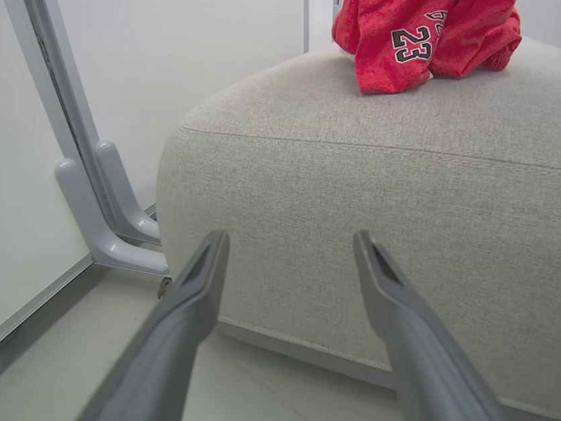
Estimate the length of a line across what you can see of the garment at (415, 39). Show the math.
True span ≈ 17.3 cm
Endpoints: (334, 39), (520, 39)
Span in the image = 520 − 334 = 186 px
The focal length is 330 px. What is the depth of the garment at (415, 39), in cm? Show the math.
Depth = focal length × true span ÷ span in the image = 330 × 17.3 ÷ 186 = 30.7 cm
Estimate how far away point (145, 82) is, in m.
0.616
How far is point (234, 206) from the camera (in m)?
0.294
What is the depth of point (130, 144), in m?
0.610
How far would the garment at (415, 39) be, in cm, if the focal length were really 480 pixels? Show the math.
Depth = focal length × true span ÷ span in the image = 480 × 17.3 ÷ 186 = 44.6 cm
